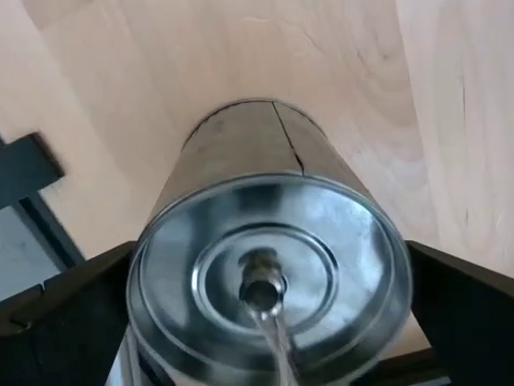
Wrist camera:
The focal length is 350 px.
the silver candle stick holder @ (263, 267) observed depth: 87 mm
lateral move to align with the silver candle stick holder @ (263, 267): left 3 mm
